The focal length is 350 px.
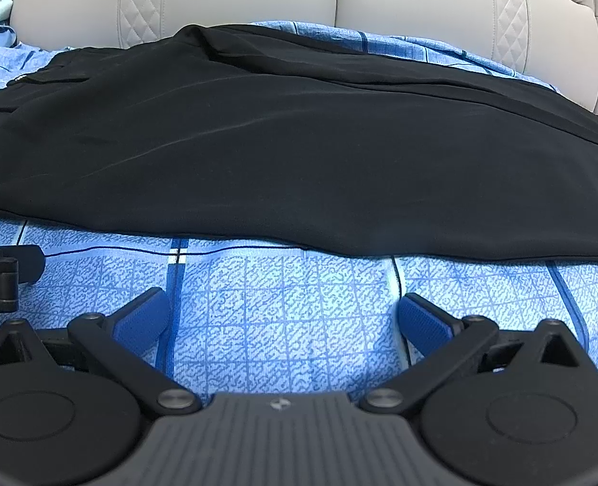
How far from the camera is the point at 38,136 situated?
0.183 meters

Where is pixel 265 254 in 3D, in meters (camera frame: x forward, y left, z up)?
(0.150, 0.014, -0.005)

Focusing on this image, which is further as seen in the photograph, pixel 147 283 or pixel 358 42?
pixel 358 42

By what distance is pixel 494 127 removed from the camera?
0.220 meters

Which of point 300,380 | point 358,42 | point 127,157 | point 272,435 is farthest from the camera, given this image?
point 358,42

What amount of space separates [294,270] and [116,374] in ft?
0.297

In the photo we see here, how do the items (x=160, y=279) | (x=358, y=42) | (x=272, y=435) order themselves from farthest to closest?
(x=358, y=42) → (x=160, y=279) → (x=272, y=435)

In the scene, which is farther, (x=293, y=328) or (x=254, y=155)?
(x=254, y=155)

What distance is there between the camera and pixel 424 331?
10.9 cm

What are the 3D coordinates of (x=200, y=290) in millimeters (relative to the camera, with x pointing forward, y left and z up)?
(136, 38, -19)

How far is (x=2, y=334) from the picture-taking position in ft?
0.220

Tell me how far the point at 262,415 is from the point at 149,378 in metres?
0.026

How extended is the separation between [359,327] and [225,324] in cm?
4.9

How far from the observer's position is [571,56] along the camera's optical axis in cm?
53.2

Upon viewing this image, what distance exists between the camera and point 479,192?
17.6 cm

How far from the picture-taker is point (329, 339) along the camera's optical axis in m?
0.126

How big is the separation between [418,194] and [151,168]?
0.464ft

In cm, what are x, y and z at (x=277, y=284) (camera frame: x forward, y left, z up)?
(14.1, 0.8, -1.6)

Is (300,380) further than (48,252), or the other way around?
(48,252)

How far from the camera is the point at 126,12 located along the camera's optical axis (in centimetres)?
46.8

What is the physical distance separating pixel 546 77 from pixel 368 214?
0.693 meters

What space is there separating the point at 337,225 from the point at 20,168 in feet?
0.618

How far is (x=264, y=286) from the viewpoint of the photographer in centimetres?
13.9
